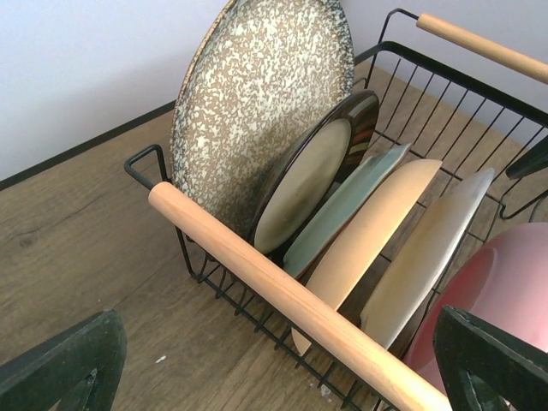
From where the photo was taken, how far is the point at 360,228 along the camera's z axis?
0.704ft

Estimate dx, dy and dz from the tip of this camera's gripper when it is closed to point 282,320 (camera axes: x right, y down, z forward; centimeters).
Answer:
(0.5, 8.9, 27.4)

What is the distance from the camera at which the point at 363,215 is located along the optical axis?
8.76 inches

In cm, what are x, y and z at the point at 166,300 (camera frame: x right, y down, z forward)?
(-12.1, 10.1, 36.7)

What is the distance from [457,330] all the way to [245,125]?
0.842 ft

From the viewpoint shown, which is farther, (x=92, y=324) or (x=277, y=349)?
(x=277, y=349)

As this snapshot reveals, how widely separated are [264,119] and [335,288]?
0.18 meters

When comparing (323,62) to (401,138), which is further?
(401,138)

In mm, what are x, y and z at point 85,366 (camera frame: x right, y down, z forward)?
(-45, 37, 77)

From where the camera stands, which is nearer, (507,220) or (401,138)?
(507,220)

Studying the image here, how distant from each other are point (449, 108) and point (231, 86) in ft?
1.86

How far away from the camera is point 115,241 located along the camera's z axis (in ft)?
1.32

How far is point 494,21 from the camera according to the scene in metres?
0.62

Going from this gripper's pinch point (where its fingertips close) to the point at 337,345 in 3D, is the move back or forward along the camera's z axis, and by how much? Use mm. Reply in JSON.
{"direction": "forward", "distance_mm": 72}

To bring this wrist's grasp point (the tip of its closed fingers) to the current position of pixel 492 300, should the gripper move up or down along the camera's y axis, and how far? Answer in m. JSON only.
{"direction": "down", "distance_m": 0.022}

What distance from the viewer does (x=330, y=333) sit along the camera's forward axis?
0.17 metres

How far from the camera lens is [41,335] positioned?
1.074 ft

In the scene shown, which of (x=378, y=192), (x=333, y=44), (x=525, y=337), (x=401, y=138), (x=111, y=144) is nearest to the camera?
(x=525, y=337)

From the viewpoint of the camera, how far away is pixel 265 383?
330mm

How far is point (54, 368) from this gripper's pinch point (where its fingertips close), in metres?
0.05

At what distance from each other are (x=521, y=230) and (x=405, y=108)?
475mm

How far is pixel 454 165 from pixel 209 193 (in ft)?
1.49

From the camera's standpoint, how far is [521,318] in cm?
18.5

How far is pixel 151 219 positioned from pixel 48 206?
128 millimetres

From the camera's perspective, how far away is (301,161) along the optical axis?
0.29 meters

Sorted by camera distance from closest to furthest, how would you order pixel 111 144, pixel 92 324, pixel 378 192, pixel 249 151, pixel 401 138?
pixel 92 324 → pixel 378 192 → pixel 249 151 → pixel 111 144 → pixel 401 138

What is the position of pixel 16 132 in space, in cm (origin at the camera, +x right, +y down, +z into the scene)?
(-33.1, -9.7, 42.1)
